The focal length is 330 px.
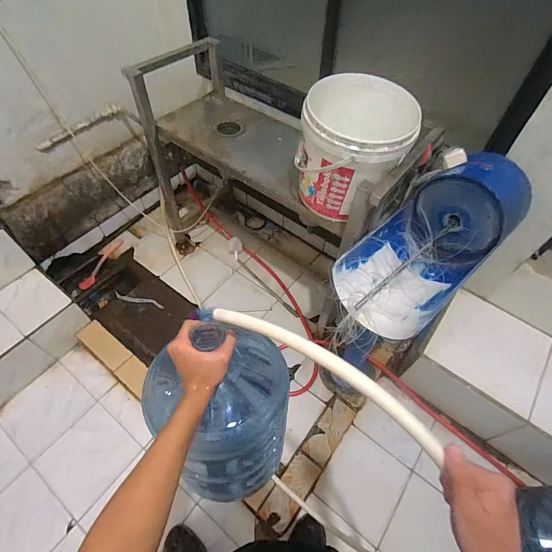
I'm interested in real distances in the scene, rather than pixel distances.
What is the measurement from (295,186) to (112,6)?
3.889 ft

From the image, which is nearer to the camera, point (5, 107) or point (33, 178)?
point (5, 107)

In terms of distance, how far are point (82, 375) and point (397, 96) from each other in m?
1.600

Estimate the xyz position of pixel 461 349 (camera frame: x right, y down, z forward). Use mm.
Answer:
(792, 315, 1407)

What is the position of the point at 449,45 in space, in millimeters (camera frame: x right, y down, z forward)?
(558, -740, 1057)

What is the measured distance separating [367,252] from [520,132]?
1.898ft

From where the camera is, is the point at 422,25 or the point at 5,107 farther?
the point at 5,107

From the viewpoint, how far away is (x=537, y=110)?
93.3 cm

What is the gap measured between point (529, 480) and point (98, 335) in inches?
73.21

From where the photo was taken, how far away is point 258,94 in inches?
61.33

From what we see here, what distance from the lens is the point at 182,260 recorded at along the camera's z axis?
1.835m

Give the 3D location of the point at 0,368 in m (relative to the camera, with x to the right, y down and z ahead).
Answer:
(-1.089, 0.366, 1.305)

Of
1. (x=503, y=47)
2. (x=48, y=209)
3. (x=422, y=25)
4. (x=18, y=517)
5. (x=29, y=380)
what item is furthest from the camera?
(x=48, y=209)

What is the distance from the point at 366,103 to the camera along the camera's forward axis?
0.950 m

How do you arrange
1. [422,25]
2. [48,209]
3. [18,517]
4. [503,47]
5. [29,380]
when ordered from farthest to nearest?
[48,209] > [29,380] > [18,517] > [422,25] > [503,47]

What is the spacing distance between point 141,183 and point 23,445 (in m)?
1.382

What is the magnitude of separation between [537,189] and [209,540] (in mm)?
1652

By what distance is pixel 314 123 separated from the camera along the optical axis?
2.738 ft

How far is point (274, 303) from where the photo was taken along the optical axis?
1713 millimetres

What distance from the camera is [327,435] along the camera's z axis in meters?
1.314

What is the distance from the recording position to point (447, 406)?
4.485ft

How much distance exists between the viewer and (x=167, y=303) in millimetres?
1702

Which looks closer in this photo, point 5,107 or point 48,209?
point 5,107
